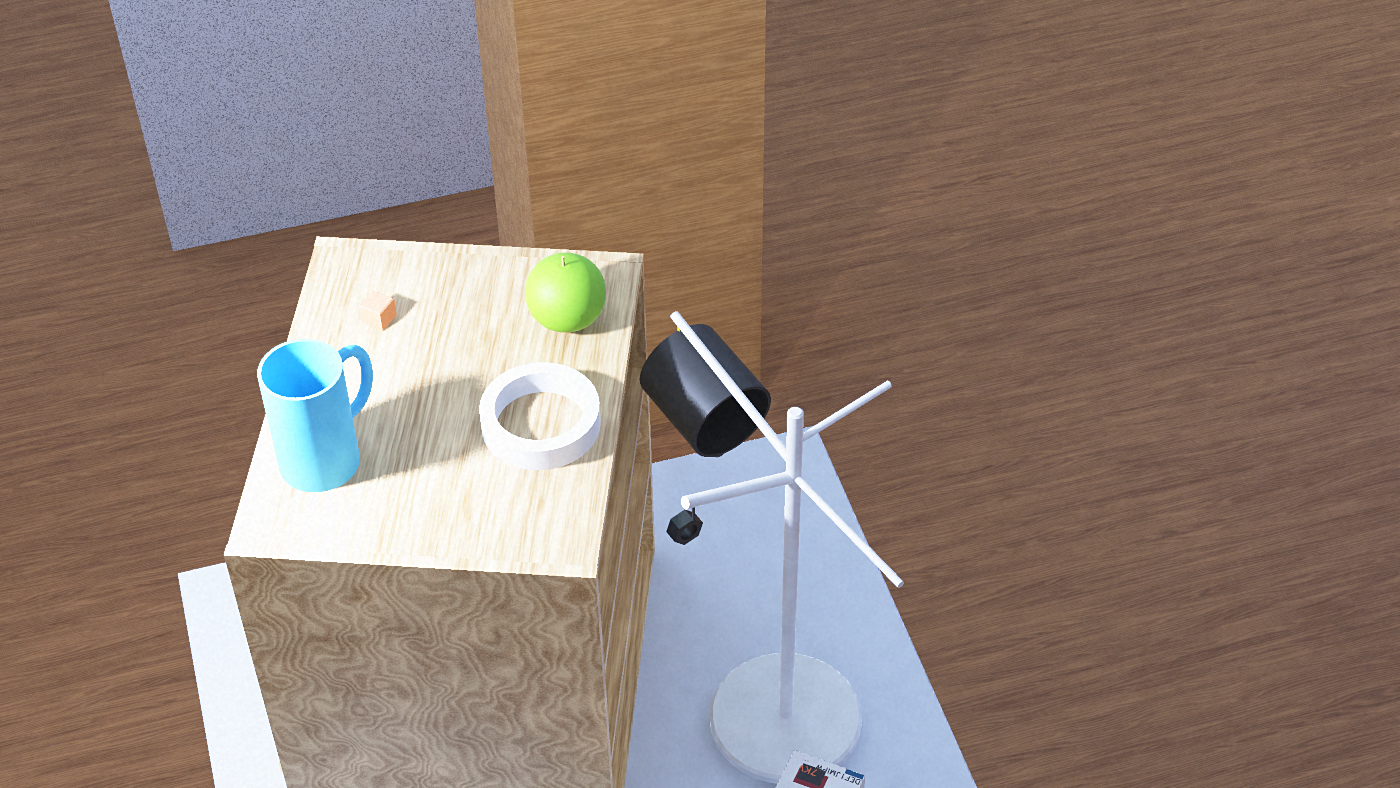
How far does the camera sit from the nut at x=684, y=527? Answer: around 1.87 metres
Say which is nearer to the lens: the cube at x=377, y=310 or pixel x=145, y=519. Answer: the cube at x=377, y=310
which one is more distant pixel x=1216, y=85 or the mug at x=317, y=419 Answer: pixel x=1216, y=85
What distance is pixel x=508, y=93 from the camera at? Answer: around 3.11 metres
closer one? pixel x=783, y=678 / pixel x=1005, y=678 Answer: pixel x=783, y=678
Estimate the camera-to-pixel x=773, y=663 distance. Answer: around 2.22 metres
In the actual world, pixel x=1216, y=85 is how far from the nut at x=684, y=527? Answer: around 2.55 metres
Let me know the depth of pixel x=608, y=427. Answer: around 1.88 metres
